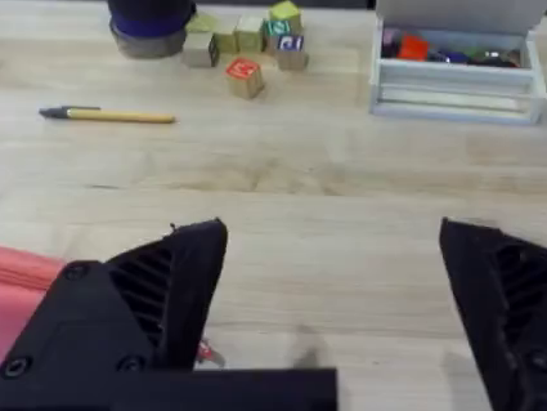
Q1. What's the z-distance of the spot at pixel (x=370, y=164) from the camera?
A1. ~471mm

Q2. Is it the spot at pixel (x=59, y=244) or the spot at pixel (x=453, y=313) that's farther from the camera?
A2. The spot at pixel (x=59, y=244)

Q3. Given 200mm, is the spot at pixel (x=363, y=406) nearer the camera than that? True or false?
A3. False

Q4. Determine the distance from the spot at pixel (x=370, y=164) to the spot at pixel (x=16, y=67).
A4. ~444mm

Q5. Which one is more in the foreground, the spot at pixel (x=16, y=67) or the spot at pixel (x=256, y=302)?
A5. The spot at pixel (x=256, y=302)

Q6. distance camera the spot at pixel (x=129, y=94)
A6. ~559mm

